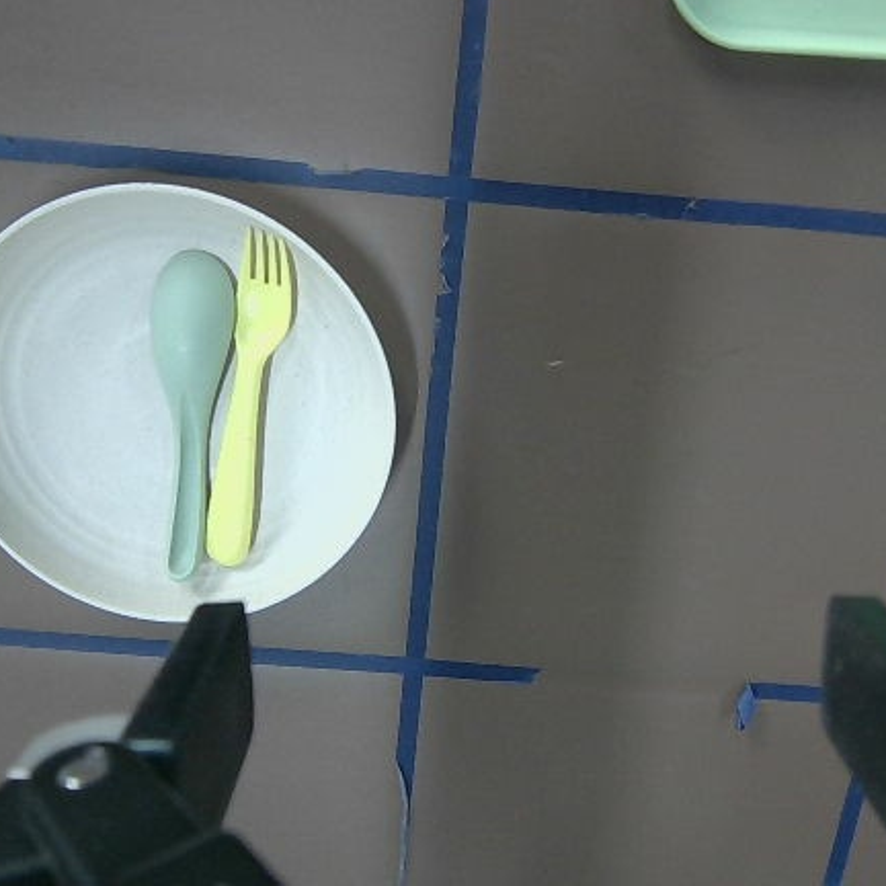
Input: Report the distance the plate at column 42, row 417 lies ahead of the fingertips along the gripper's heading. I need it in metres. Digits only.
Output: 0.271
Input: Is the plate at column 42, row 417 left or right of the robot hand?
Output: left
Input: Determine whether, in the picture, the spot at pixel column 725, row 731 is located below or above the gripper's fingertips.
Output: below
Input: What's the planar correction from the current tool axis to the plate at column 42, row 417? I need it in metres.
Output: left: 0.210, down: 0.031
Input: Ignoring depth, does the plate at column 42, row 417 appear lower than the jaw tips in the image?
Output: no
